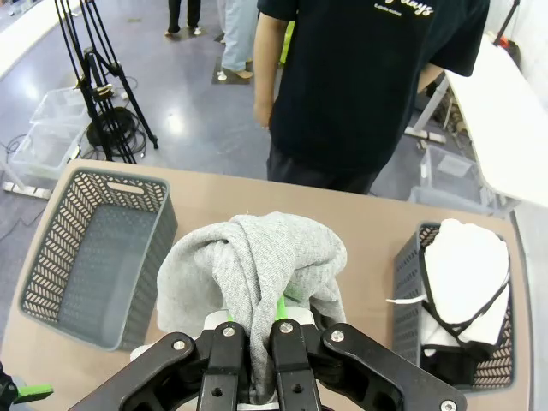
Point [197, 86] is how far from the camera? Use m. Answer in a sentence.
Seen from the camera, point [197, 86] lies at a depth of 2.135 meters.
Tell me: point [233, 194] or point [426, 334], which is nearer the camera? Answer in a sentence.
When point [233, 194] and point [426, 334] are compared by distance to the camera, the closer is point [426, 334].
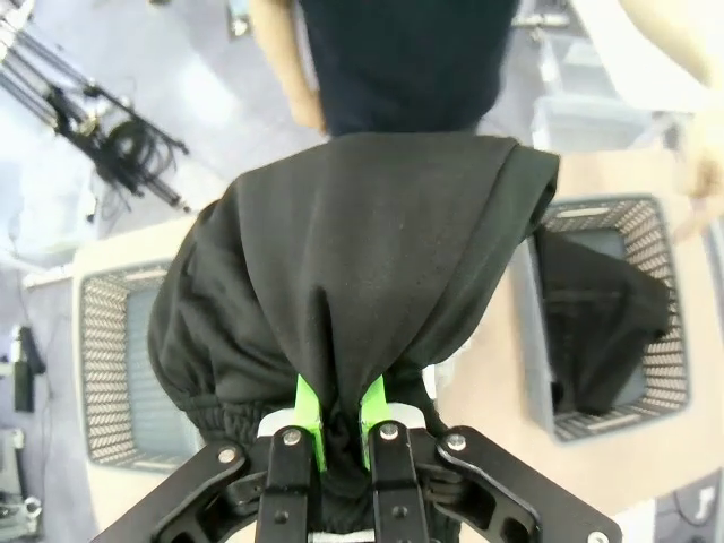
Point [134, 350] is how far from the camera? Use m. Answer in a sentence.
Seen from the camera, point [134, 350] lies at a depth of 0.640 meters.
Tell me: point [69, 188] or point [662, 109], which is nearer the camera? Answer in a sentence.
When point [69, 188] and point [662, 109] are compared by distance to the camera, the closer is point [662, 109].
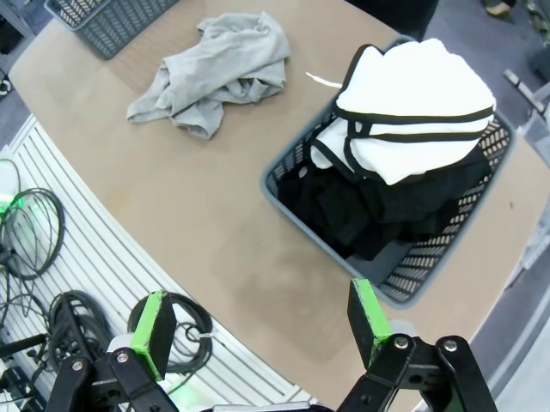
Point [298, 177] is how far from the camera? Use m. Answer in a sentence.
Seen from the camera, point [298, 177] lies at a depth of 0.426 meters.
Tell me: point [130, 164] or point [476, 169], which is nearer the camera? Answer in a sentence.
When point [130, 164] and point [476, 169] are compared by distance to the camera, the closer is point [476, 169].
